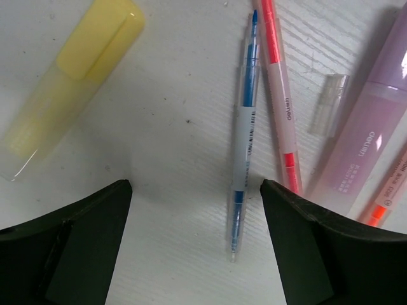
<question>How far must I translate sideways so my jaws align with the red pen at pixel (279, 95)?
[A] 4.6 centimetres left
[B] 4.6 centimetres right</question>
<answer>B</answer>
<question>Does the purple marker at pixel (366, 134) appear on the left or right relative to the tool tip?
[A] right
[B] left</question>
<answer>A</answer>
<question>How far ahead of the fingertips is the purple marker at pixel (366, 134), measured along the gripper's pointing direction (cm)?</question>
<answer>0.9 centimetres</answer>
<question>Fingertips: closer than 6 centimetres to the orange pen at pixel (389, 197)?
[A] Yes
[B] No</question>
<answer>B</answer>
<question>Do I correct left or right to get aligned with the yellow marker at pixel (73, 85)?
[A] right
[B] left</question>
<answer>B</answer>
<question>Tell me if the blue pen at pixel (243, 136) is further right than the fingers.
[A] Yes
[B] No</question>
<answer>A</answer>
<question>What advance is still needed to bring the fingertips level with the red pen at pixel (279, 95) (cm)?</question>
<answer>2.7 centimetres</answer>
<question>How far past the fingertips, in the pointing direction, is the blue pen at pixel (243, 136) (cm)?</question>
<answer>1.4 centimetres</answer>
